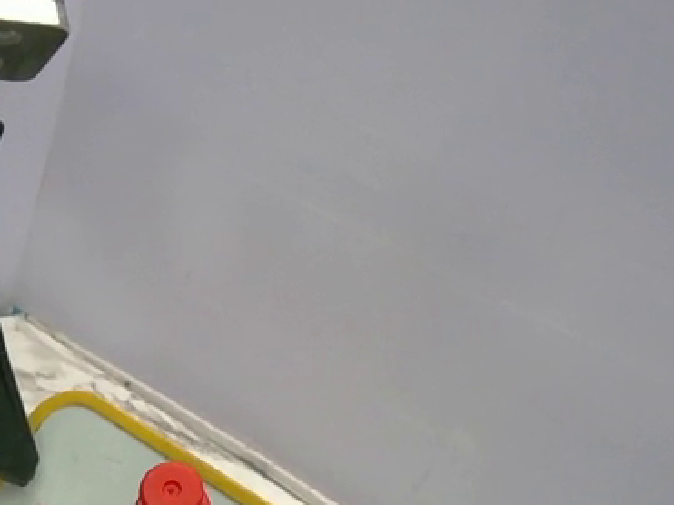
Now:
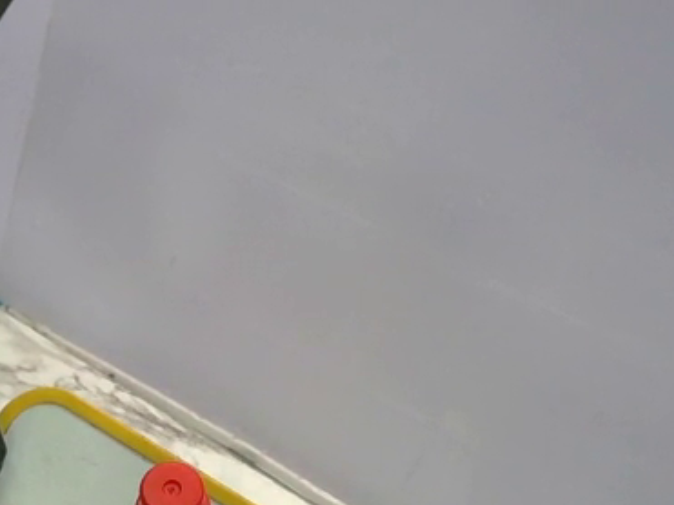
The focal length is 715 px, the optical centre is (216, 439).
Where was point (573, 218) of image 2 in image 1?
[579, 240]
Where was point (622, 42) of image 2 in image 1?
[629, 72]
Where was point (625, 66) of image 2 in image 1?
[632, 95]
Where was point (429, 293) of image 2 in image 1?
[439, 310]
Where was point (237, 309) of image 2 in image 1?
[251, 322]
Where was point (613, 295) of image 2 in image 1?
[618, 315]
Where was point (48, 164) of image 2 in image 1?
[70, 178]
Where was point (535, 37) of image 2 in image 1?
[544, 65]
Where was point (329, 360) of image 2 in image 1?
[340, 373]
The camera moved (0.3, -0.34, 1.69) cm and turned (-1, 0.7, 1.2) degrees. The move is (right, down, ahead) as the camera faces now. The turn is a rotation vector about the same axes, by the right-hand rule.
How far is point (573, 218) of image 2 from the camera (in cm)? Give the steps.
Match in image 1: (579, 240)
Lens distortion: small
Without the rotation = (579, 240) rotated by (1, -0.7, -1.2) degrees = (566, 220)
Shift in x = 566 - 573 = -7 px, too small to triangulate
Estimated depth ≈ 53.1 cm
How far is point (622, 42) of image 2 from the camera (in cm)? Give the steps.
Match in image 1: (629, 72)
Lens distortion: small
Without the rotation = (629, 72) rotated by (1, -0.7, -1.2) degrees = (613, 50)
Shift in x = 613 - 622 = -9 px, too small to triangulate
Estimated depth ≈ 49.1 cm
